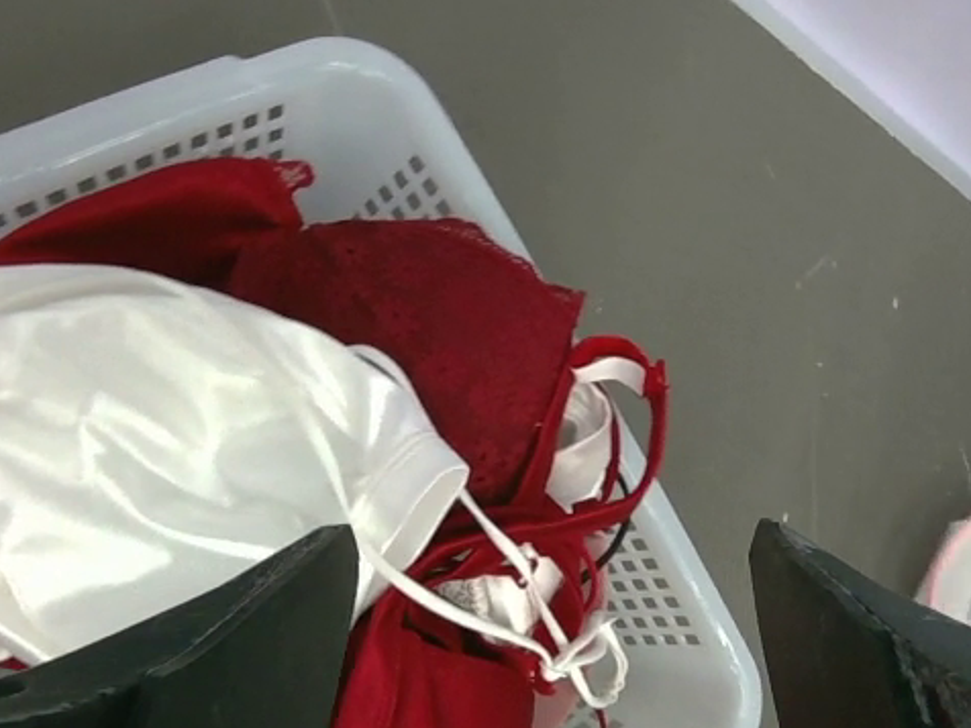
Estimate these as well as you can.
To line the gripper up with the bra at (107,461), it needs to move 5.0 in left.
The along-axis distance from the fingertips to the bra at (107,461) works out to 2.3 in.
